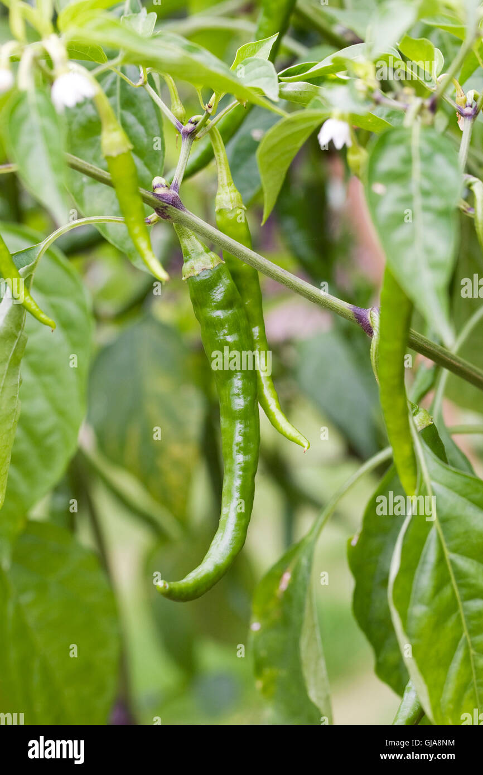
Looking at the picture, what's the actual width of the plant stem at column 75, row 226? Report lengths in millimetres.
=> Roughly 2 mm.
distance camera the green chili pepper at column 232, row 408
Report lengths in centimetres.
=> Roughly 29.2 cm.
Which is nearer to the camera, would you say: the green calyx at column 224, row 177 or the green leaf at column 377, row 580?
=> The green calyx.
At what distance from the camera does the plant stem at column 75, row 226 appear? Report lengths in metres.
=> Roughly 0.288 m.
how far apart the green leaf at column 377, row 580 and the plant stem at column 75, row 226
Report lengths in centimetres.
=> Roughly 15.9 cm.
